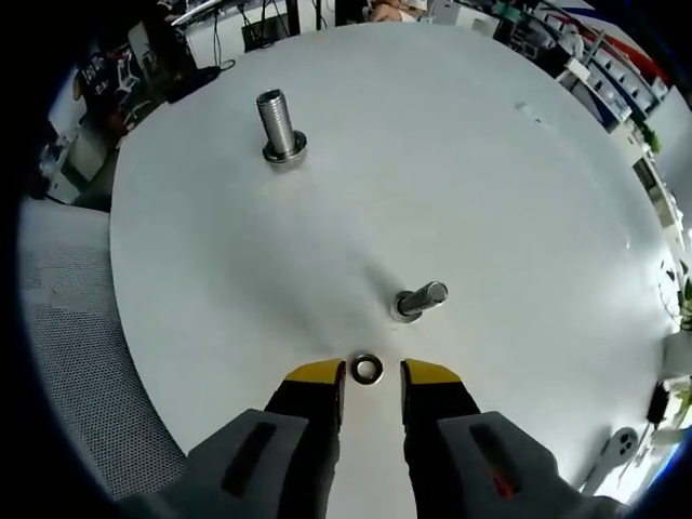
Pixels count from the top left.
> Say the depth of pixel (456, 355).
12.8 cm
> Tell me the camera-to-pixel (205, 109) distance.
19.4 cm
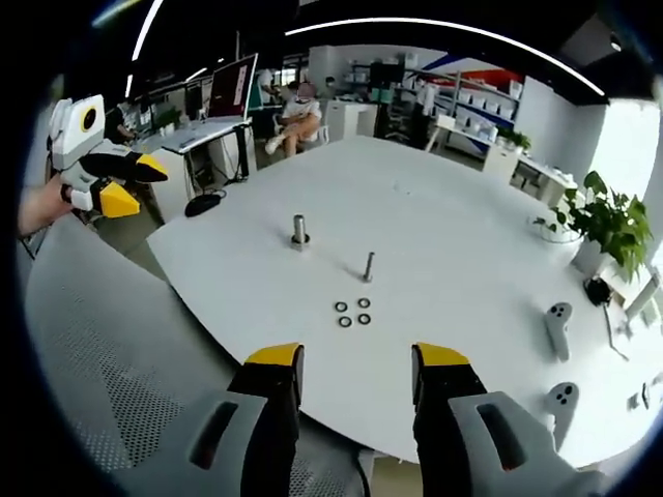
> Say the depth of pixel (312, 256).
38.2 cm
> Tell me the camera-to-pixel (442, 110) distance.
402.7 cm
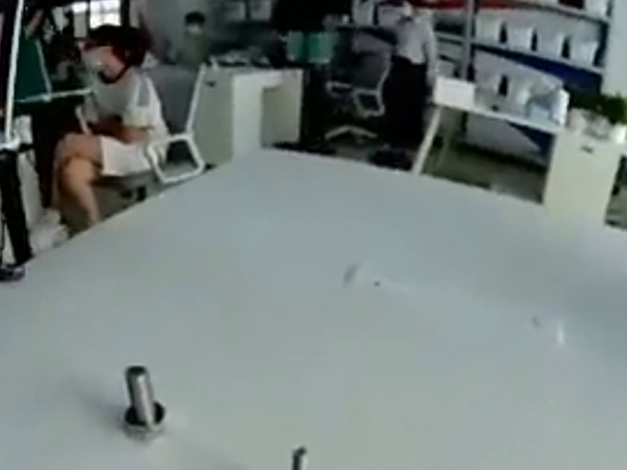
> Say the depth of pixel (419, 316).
57.0 cm
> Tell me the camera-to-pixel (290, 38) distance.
403.3 cm
